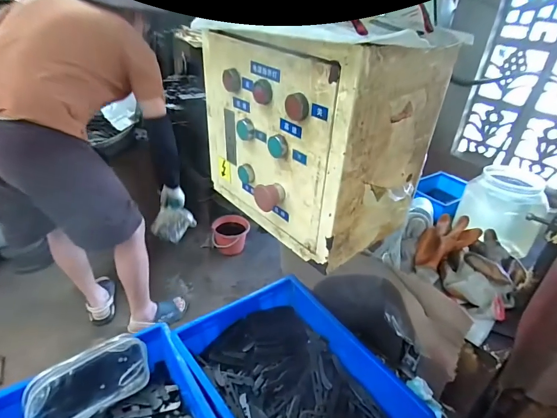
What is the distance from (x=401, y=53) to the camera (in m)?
0.35

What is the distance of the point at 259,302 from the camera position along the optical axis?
0.81 metres

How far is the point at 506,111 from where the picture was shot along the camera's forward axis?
6.996 ft

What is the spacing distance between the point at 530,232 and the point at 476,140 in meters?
1.94

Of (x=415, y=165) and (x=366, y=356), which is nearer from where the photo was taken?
(x=415, y=165)

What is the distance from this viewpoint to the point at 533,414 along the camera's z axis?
0.47 m

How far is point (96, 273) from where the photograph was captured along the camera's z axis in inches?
60.43

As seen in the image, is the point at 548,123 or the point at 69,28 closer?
the point at 69,28

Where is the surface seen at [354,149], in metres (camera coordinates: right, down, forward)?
(0.084, -0.065, 0.373)

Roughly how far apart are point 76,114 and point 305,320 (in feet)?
3.15

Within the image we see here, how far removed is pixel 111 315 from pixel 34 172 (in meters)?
0.84

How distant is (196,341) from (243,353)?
0.11 meters

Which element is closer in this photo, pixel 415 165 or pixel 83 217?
pixel 415 165

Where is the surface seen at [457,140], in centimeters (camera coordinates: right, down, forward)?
(132.7, -50.4, 248.2)

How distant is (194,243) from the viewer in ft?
6.70

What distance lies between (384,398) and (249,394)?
10.29 inches

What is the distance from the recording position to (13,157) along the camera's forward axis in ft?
3.38

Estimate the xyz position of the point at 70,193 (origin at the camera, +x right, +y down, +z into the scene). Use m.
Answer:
(-0.700, -0.053, 1.185)

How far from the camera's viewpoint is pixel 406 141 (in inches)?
17.42

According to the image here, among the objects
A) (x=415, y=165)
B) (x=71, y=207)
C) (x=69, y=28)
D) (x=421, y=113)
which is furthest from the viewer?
(x=71, y=207)

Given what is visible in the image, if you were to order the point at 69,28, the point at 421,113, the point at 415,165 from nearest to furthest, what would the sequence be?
1. the point at 421,113
2. the point at 415,165
3. the point at 69,28

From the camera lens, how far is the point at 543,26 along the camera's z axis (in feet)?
6.38

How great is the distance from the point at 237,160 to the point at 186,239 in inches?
63.58
